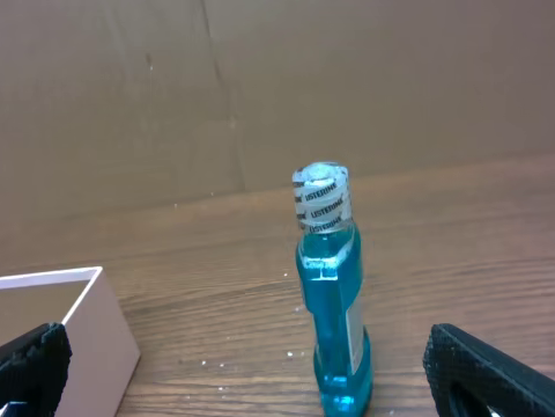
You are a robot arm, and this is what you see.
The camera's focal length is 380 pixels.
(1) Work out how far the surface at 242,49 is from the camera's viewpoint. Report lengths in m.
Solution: 0.530 m
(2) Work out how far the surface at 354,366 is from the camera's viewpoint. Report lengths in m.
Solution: 0.247 m
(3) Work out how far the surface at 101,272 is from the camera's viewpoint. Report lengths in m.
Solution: 0.292 m
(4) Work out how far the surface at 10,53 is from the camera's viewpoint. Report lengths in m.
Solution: 0.534 m
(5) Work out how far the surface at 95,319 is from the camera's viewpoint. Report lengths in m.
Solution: 0.275 m
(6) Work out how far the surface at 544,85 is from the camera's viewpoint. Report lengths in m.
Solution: 0.549 m
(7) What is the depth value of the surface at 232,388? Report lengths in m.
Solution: 0.299 m
